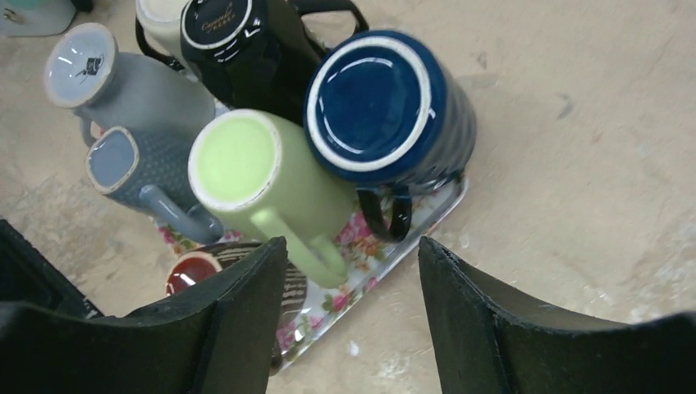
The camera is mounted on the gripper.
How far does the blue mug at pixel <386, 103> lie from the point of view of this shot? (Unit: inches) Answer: ~7.1 in
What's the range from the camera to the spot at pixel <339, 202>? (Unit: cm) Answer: ~23.9 cm
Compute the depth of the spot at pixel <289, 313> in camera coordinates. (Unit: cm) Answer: ~25.8 cm
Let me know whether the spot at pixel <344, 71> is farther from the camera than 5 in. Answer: yes
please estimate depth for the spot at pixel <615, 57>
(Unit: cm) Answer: ~25.0 cm
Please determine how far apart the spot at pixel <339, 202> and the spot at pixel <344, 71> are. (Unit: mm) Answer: ~85 mm
